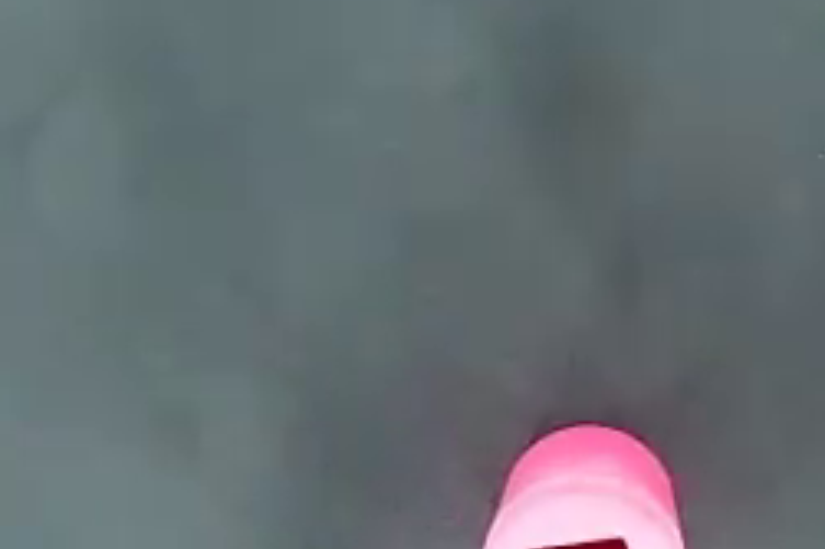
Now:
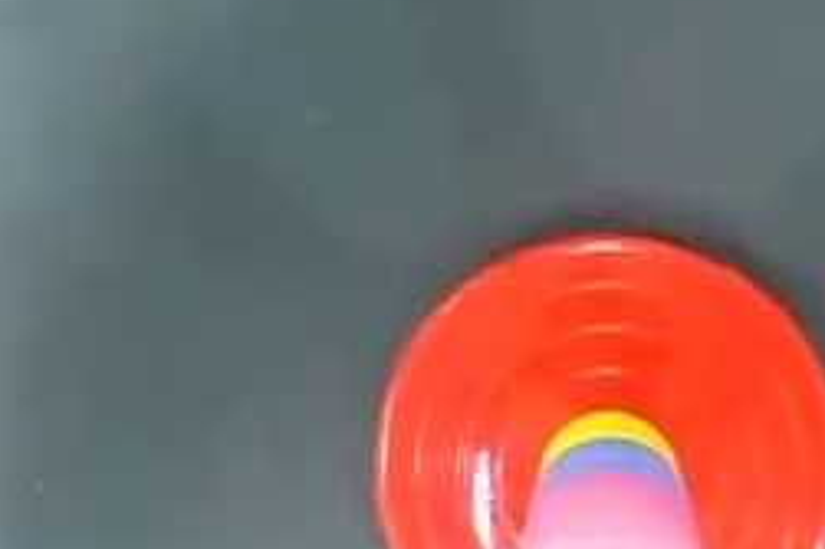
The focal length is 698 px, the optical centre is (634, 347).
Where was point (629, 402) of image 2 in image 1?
out of view
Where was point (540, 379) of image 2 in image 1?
out of view
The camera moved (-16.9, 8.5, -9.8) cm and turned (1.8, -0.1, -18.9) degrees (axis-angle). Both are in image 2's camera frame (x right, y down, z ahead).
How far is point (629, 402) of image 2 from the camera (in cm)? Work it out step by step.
Same point in image 1: out of view, so can't triangulate
Estimated depth ≈ 23.2 cm
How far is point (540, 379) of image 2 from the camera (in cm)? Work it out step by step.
Same point in image 1: out of view, so can't triangulate
Estimated depth ≈ 23.1 cm
